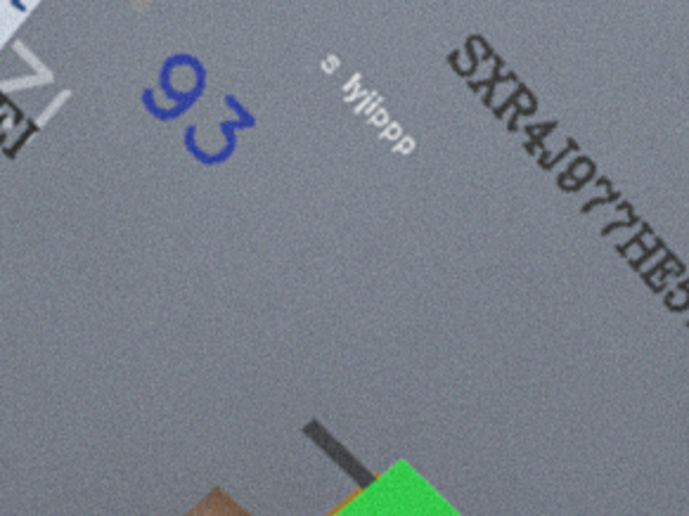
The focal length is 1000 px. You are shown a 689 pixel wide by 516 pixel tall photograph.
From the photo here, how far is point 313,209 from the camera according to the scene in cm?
11.5

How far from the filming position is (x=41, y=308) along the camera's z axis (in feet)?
0.39

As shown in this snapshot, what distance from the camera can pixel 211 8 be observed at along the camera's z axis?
0.11 meters

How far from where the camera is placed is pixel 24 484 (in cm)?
12.3

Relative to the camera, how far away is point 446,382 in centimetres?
11.9
